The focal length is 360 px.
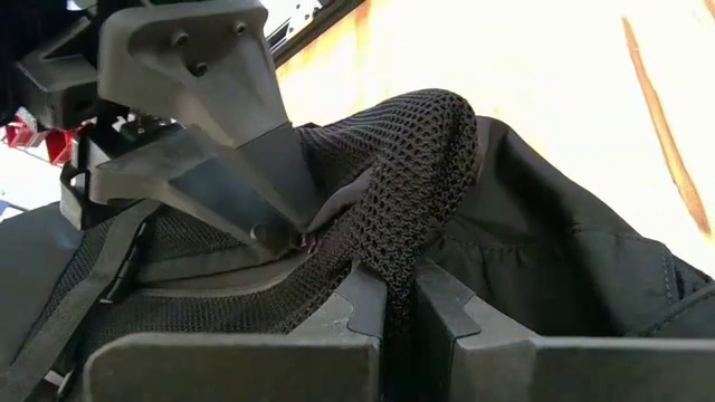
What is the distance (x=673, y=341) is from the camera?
0.04 m

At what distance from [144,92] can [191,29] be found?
0.02 meters

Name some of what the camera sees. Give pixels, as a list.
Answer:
- black mesh (393, 261)

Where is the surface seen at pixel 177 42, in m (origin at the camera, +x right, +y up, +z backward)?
(-0.055, 0.049, -0.108)

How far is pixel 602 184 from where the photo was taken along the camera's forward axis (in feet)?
0.62

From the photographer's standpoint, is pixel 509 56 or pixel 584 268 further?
pixel 509 56

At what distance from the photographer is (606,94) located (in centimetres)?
21.0

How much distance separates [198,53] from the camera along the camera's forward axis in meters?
0.11

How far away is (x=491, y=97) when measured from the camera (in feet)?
0.87

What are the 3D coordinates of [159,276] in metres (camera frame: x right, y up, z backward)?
(-0.104, -0.037, -0.186)

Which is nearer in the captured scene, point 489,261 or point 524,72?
point 489,261

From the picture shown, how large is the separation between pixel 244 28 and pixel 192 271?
0.382 ft

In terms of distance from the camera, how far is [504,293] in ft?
0.55

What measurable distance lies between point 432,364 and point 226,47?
0.11 metres

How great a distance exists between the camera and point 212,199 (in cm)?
13.7

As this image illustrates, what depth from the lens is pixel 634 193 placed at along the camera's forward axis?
17.7 cm

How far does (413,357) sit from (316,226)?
0.204 feet

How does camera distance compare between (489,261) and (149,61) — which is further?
(489,261)
